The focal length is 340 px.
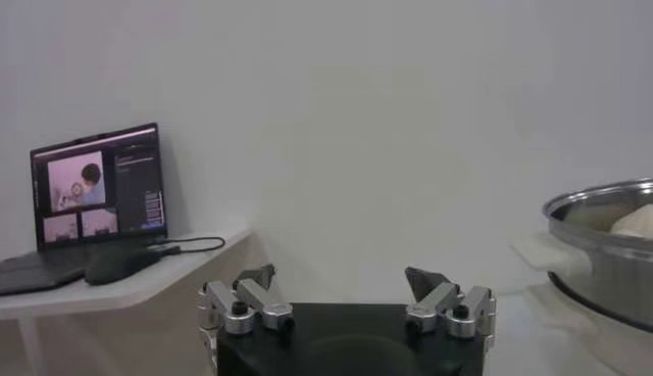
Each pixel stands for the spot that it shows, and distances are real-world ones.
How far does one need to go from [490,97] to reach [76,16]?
94.6cm

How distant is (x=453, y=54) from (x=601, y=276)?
0.471 metres

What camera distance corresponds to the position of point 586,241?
0.303m

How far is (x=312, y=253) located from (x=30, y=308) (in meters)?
0.454

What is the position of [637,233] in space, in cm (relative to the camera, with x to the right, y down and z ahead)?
(34.5, 4.9, 37.1)

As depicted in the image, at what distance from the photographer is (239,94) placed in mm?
721

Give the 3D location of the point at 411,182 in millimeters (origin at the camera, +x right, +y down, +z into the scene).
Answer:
(165, -14, 662)

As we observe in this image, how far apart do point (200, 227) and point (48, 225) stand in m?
0.384

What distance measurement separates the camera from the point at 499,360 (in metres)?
0.468

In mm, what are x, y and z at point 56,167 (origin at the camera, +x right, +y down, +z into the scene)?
(-652, -54, 797)

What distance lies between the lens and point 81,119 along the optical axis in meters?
0.806

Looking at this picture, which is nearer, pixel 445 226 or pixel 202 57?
pixel 445 226

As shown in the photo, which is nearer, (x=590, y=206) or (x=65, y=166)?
(x=590, y=206)

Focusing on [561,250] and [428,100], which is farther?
[428,100]

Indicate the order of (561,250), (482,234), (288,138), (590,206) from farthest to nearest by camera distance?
(288,138)
(482,234)
(590,206)
(561,250)

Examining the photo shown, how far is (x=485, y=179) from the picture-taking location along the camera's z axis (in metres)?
0.633

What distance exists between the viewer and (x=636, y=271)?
26.6 centimetres

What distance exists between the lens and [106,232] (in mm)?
758

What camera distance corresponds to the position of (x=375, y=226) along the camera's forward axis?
26.89 inches

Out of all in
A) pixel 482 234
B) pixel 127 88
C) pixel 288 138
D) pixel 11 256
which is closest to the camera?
pixel 482 234

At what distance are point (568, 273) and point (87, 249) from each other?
0.830 m

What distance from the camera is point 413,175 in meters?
0.660

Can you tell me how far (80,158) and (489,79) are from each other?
907 mm
